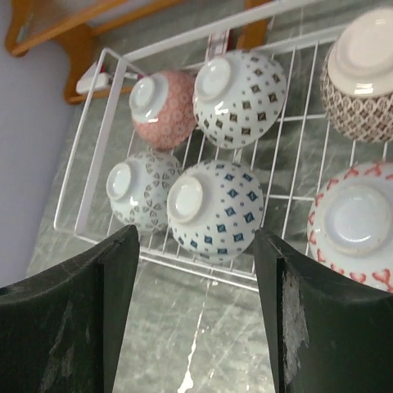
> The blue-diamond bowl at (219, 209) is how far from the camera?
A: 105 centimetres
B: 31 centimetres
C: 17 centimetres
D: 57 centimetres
B
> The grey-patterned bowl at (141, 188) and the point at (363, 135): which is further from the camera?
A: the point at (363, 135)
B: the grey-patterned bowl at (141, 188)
B
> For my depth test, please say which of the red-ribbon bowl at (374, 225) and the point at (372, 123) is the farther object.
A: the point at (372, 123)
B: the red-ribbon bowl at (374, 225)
A
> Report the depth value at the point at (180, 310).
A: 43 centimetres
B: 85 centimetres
A
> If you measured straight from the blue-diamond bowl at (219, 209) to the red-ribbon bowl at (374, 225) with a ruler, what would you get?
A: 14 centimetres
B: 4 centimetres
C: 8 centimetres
A
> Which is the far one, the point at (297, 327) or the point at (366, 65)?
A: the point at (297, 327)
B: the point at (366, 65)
B
